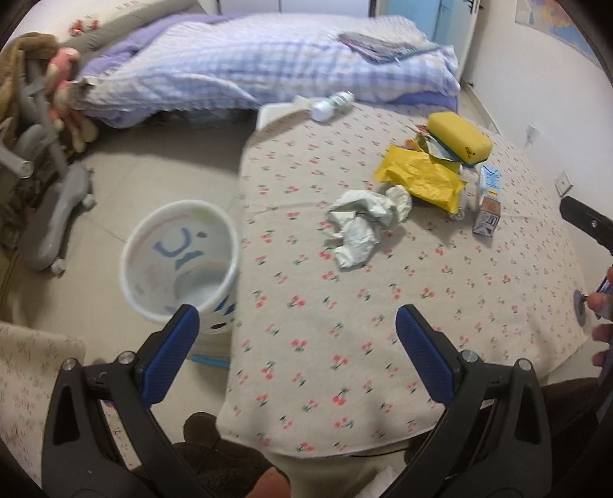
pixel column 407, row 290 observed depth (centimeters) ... 24.1
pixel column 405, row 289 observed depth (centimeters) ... 24.1
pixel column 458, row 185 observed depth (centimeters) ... 24.3
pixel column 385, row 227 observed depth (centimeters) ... 25.7
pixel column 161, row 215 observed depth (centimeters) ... 32.4
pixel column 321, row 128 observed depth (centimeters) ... 39.3
